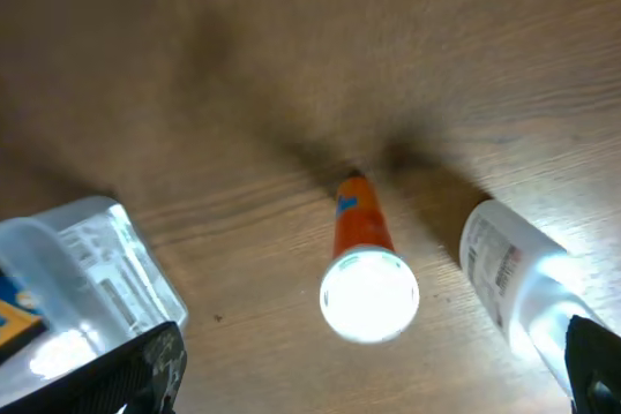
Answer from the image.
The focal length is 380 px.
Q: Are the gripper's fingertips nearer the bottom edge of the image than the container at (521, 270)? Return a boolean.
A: true
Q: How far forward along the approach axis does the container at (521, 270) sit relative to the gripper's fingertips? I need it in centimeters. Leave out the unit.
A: 8.3
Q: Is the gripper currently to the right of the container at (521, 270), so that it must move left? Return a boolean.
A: false
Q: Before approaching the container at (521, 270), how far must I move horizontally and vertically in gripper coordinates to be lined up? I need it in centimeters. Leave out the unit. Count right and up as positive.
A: [7.9, -3.4]
